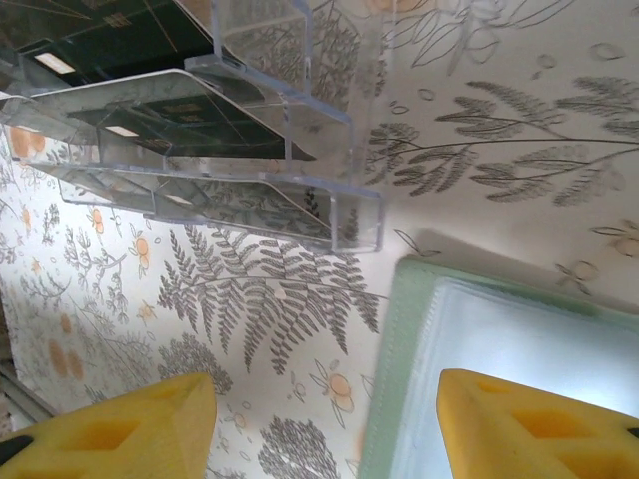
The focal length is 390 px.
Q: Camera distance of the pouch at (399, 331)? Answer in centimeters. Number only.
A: 14.8
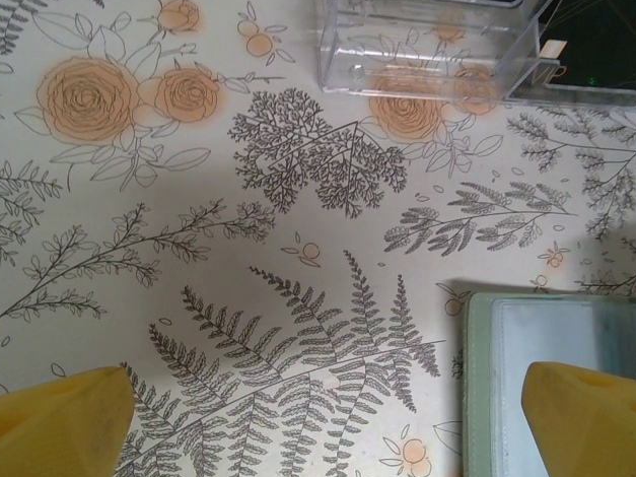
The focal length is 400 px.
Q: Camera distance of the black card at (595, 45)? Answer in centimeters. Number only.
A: 19.1
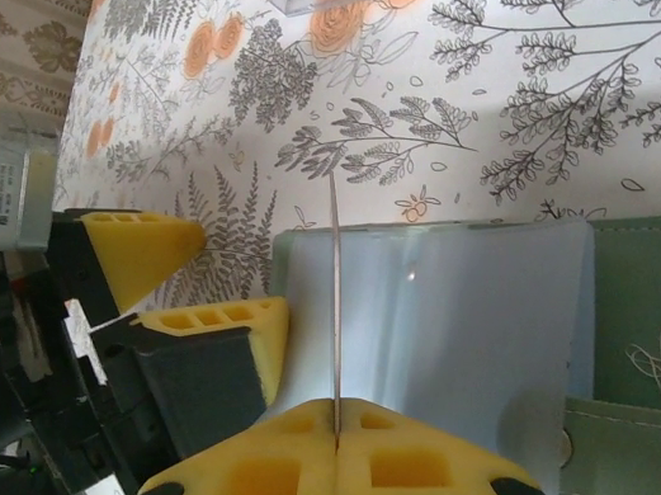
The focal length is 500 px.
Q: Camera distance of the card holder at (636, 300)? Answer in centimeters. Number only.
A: 11.7
